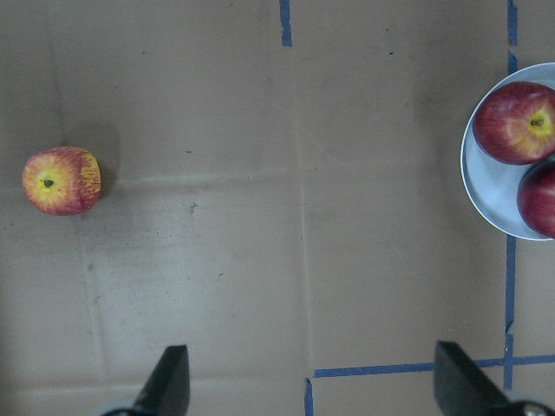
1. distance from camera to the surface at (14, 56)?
About 423 millimeters.
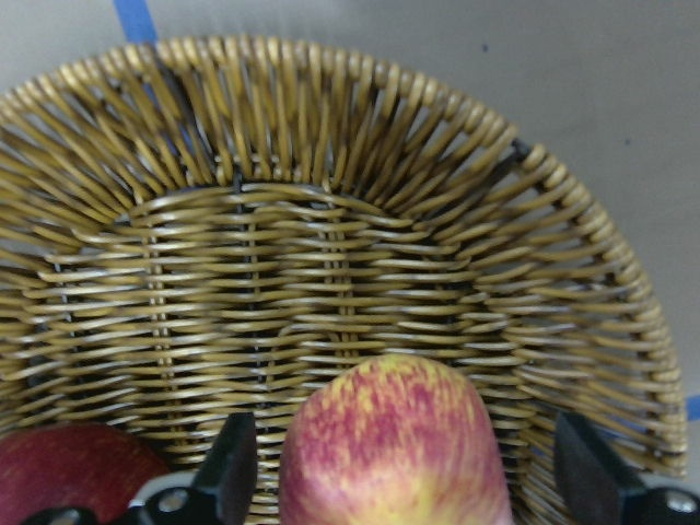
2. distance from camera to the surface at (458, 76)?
About 155 millimeters.
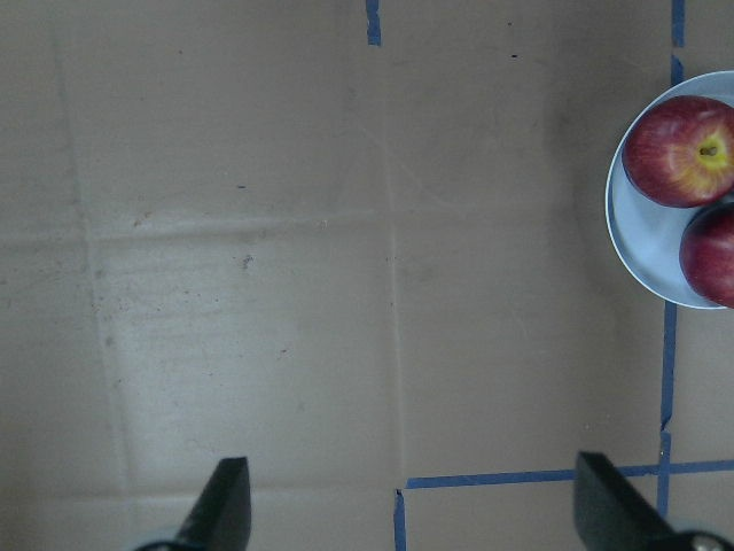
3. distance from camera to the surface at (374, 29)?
About 409 millimeters.
